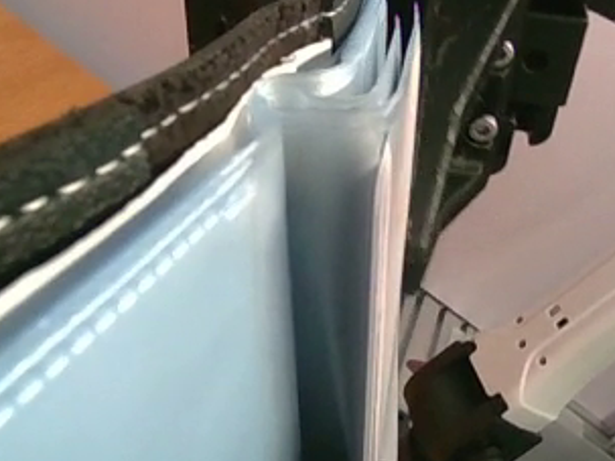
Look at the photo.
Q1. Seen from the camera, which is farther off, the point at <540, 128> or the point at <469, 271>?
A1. It would be the point at <469, 271>.

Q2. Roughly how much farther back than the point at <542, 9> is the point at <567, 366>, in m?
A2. Roughly 0.278 m.

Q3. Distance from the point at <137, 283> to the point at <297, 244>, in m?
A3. About 0.028 m.

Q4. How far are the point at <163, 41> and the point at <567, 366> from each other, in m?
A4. It's about 0.537 m.

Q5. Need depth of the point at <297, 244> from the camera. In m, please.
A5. That's 0.088 m.

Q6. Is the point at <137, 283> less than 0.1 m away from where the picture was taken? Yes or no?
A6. yes

